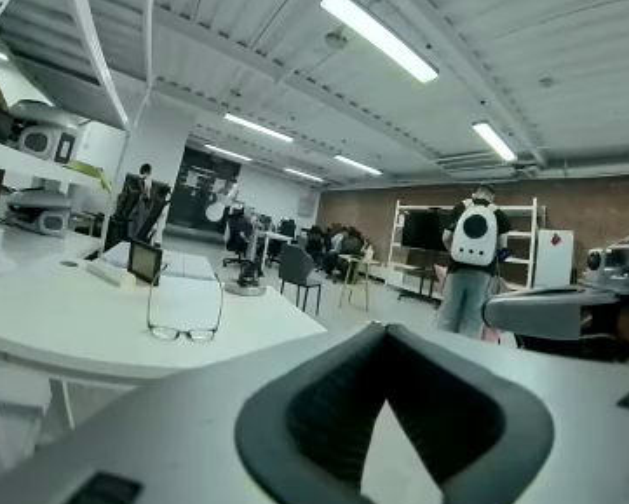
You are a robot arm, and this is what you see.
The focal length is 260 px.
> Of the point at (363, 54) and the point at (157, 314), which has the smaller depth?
The point at (157, 314)
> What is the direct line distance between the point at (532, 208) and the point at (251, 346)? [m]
4.32 m
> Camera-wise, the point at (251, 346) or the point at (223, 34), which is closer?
The point at (251, 346)
